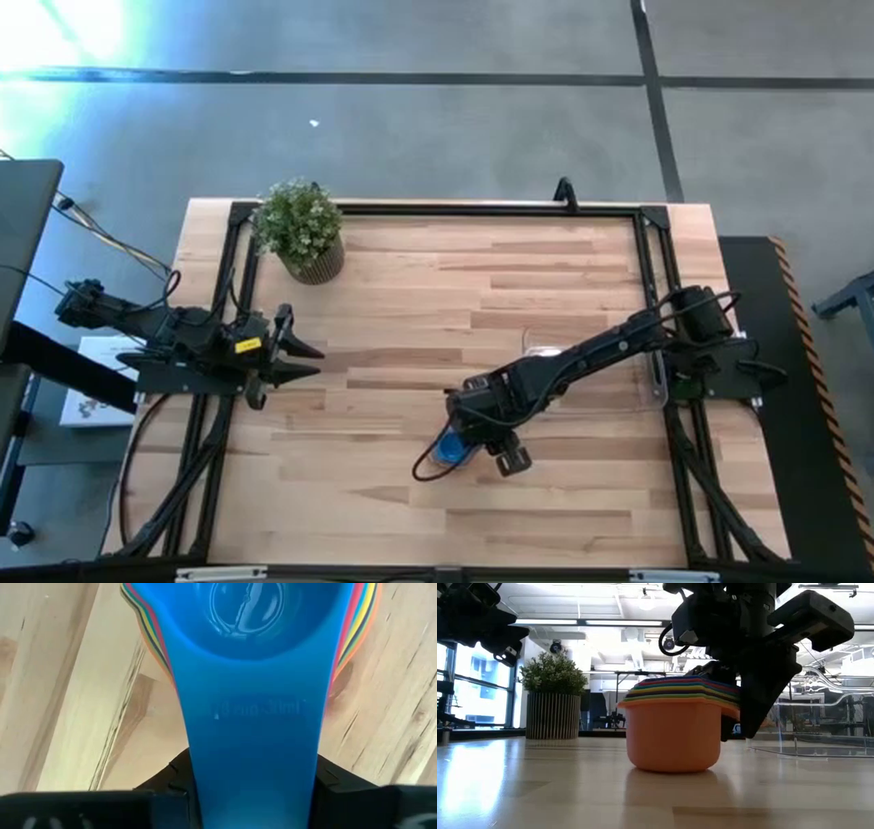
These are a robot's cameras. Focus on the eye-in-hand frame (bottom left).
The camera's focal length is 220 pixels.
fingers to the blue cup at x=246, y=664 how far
6.0 cm in a straight line.

